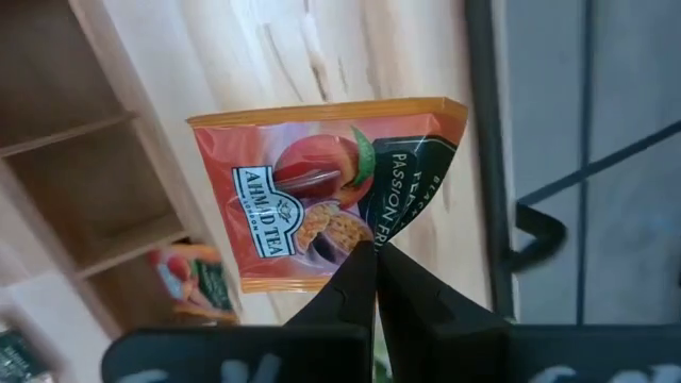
I want to know how far the red-orange tea sachet located at 318,197 is from the camera. Answer in centimeters. Answer in JSON.

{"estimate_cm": 9.9}

between the spot at 146,100 and the spot at 592,199 which is further from camera
Answer in JSON.

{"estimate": "spot at 592,199"}

From the camera, how far is the spot at 644,161, in centimeters? Answer in JSON.

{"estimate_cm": 197.8}

If you stretched a string from the spot at 428,30 straight to the red-orange tea sachet located at 318,197, how long would it be, in centimeters? Answer in JSON.

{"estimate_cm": 25.9}

